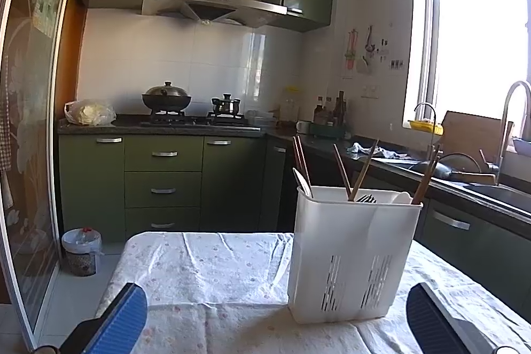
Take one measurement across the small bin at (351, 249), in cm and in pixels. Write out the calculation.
Real span ~ 16.5 cm
Opposite edges: (346, 320), (360, 190)
Span in the image = sqrt((360 - 346)**2 + (320 - 190)**2) = 131 px
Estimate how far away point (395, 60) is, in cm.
175.0
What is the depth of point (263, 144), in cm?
206.0
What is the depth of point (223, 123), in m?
2.135
